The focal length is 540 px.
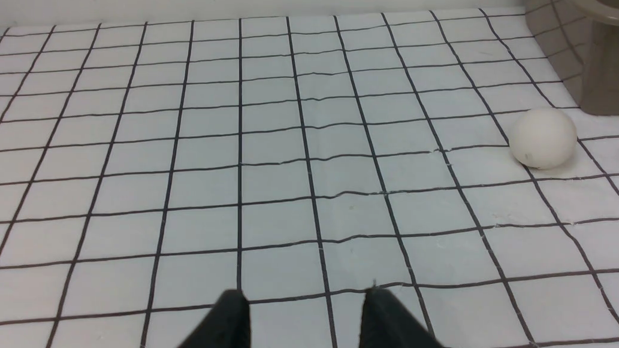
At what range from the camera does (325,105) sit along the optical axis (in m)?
0.434

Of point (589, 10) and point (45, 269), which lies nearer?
point (45, 269)

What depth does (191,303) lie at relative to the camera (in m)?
0.287

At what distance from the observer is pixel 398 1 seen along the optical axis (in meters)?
0.559

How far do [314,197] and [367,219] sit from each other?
38 millimetres

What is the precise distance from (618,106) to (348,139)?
0.648ft

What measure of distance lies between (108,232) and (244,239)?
8.5 centimetres

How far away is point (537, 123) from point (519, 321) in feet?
0.454

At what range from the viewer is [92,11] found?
0.555 meters

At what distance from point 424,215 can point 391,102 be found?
0.131 m

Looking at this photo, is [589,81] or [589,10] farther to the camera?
[589,81]

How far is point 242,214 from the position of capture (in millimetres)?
339

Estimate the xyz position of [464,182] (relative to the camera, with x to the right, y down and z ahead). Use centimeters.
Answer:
(10.2, 0.6, 35.9)

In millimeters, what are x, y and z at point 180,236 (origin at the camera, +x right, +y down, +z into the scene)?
(-78, 38, 325)

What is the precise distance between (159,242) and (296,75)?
212 mm

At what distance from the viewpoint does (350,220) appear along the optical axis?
33.3 cm

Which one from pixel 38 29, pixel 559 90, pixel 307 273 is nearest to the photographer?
pixel 307 273

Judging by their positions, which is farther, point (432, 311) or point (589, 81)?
point (589, 81)

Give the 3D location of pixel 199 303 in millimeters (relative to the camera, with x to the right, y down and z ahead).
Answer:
(-59, 70, 287)

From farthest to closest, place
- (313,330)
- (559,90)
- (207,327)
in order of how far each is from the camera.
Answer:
(559,90) > (313,330) > (207,327)

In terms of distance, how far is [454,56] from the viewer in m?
0.490

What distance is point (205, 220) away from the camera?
1.100 feet

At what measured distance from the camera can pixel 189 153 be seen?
39.0 cm
